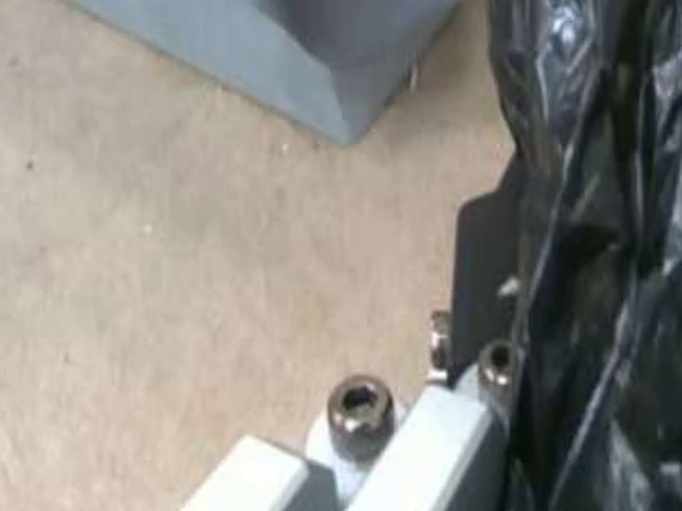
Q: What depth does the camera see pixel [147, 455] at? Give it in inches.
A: 22.0 in
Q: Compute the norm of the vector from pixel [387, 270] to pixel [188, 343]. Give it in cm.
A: 15.3 cm
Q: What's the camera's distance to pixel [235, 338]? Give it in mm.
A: 585 mm
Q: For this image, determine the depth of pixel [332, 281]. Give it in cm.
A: 58.7 cm
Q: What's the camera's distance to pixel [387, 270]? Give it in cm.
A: 57.9 cm
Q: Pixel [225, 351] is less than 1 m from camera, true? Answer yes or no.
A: yes
